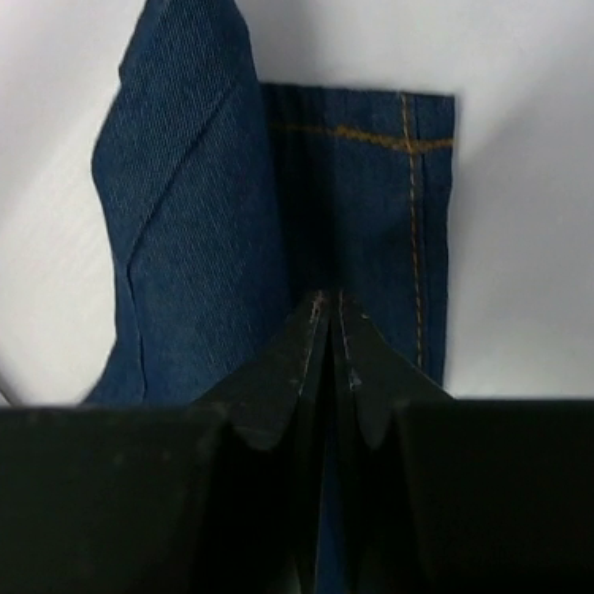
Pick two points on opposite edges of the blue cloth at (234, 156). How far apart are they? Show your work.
Real size ≈ 9.6 cm
Edge pixels: (94, 154), (450, 161)
Size in the image = √((450 − 94)² + (161 − 154)²) = 356 px
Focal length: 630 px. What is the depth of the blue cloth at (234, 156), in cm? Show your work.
Depth = focal length × real size ÷ size in the image = 630 × 9.6 ÷ 356 = 17.0 cm
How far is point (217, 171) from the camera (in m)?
0.153
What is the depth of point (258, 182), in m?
0.159
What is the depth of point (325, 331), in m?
0.114
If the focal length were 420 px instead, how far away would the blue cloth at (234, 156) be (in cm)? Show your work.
Depth = focal length × real size ÷ size in the image = 420 × 9.6 ÷ 356 = 11.3 cm
